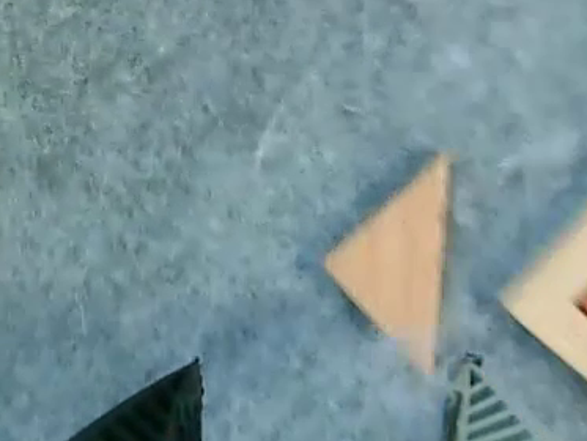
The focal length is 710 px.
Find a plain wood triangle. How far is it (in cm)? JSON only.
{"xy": [391, 262], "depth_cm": 14.7}
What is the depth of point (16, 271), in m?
0.17
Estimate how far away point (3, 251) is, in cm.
16.9
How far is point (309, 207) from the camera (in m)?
0.15
